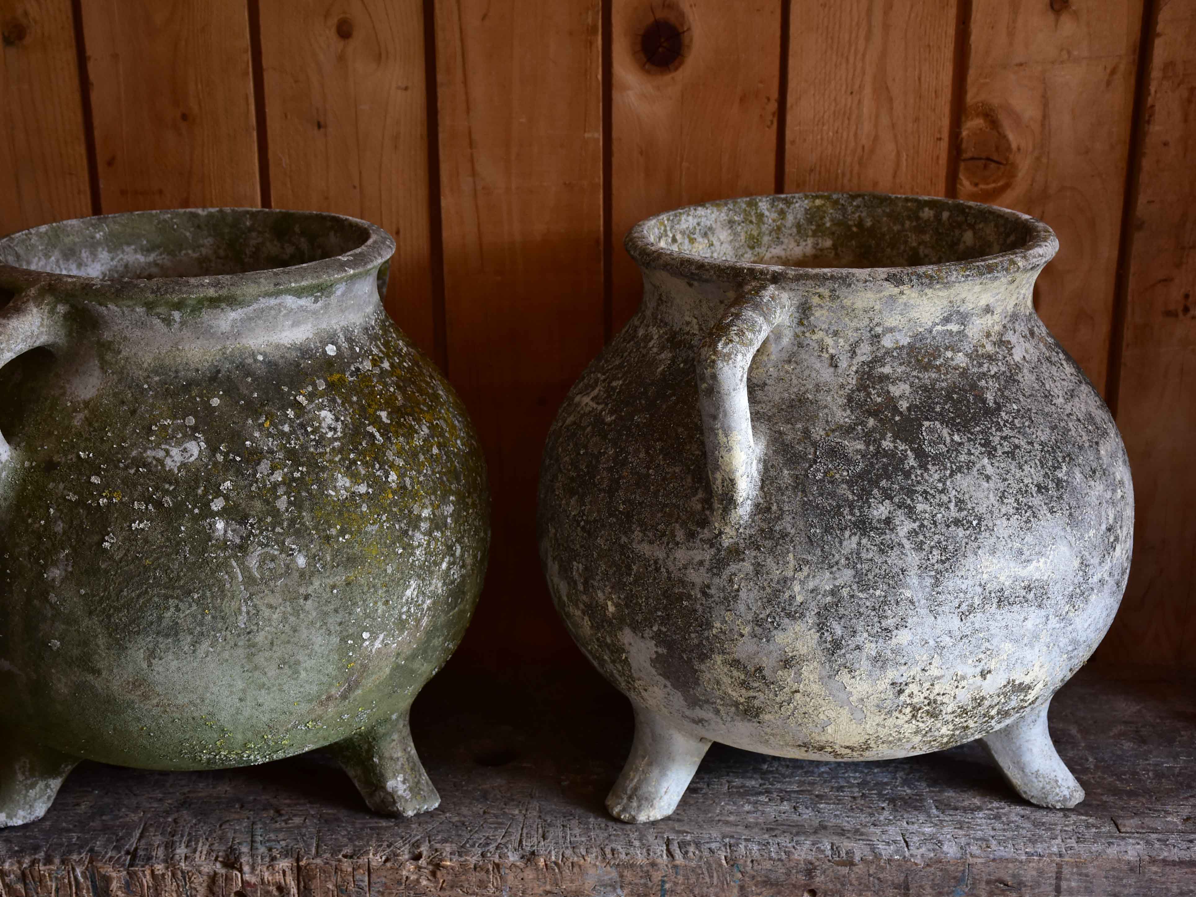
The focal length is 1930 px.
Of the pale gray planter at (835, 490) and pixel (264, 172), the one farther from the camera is pixel (264, 172).
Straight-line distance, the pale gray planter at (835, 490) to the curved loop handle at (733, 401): 0.1 m.
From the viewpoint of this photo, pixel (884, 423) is 1.3 m away.
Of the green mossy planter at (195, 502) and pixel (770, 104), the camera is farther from pixel (770, 104).
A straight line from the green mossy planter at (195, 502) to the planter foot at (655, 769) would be 0.4 m long.
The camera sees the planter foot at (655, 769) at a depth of 1.4 m.
